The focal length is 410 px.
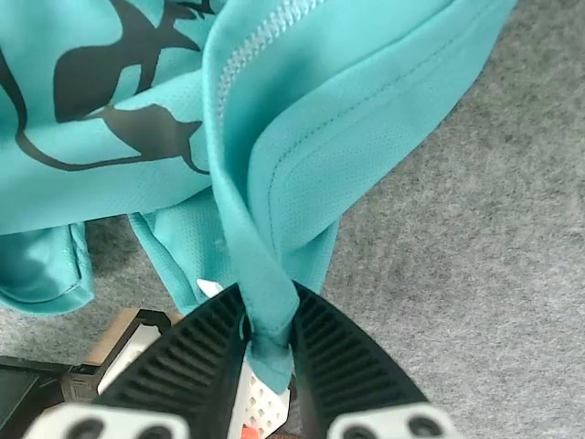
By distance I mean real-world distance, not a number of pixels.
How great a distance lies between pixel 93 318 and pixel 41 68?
0.455 ft

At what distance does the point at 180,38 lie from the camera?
0.146 m

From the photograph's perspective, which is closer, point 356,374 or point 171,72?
point 356,374

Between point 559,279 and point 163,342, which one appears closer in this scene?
point 163,342

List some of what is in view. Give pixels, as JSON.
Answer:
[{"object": "teal shirt", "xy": [302, 155]}]

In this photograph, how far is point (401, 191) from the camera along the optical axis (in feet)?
0.602

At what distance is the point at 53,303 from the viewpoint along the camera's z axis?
0.190 meters

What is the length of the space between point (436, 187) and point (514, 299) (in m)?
0.078

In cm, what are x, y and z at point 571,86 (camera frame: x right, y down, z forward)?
(10.4, -5.1, 15.8)

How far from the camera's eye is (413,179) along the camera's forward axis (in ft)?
0.592

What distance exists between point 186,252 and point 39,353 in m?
0.148

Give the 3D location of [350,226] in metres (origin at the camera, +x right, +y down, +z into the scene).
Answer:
(0.023, 0.003, 0.194)

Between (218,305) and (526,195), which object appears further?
(526,195)

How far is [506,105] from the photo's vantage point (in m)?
0.163

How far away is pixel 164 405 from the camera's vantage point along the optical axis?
0.263 feet

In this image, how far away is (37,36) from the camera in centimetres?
14.5

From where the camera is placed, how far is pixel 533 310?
0.694 ft

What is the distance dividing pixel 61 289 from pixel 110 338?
0.062m
